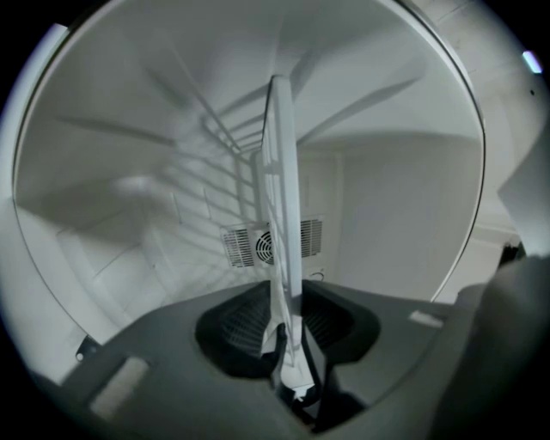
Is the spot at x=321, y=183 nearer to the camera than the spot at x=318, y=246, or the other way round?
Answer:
spot at x=321, y=183
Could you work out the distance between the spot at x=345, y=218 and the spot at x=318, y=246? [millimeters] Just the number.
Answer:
83
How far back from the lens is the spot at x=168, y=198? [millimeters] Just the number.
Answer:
186
